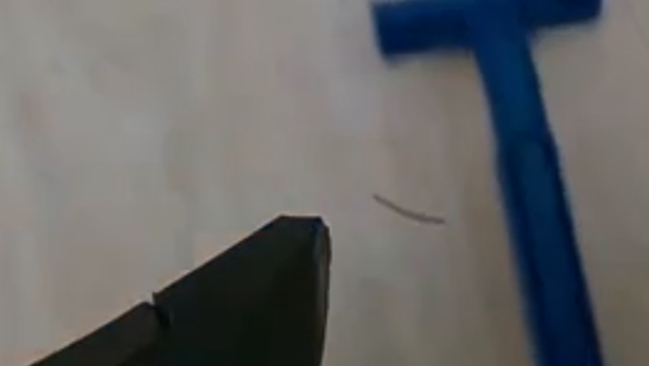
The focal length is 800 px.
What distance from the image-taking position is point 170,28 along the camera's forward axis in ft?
0.495

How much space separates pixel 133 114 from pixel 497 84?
0.066 meters

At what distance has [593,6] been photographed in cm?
13.5

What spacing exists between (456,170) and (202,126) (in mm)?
46

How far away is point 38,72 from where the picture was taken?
0.154m

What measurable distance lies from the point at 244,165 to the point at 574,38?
0.207ft

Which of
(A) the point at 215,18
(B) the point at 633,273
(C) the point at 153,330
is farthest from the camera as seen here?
(A) the point at 215,18

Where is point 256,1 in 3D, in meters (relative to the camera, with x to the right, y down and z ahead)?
(-0.012, -0.034, 0.149)

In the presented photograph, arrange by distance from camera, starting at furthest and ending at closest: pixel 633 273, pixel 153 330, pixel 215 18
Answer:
pixel 215 18 → pixel 633 273 → pixel 153 330

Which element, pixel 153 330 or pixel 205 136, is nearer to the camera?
pixel 153 330

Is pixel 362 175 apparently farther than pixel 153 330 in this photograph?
Yes

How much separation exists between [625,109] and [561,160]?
0.58 inches

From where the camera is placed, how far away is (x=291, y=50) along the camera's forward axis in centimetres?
14.6

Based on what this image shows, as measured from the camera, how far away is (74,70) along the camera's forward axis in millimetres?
153

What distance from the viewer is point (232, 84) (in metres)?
0.147

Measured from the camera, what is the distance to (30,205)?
0.150 meters

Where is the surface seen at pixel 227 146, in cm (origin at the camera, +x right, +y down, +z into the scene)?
(-1.7, -0.7, 14.5)

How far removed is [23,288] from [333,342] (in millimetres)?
55

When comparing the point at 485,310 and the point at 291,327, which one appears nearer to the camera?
the point at 291,327

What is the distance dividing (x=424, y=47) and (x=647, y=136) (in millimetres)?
42

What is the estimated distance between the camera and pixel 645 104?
133mm

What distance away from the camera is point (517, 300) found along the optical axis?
0.431 ft

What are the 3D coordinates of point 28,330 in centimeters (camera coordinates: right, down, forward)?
(-4.9, 2.4, 14.6)
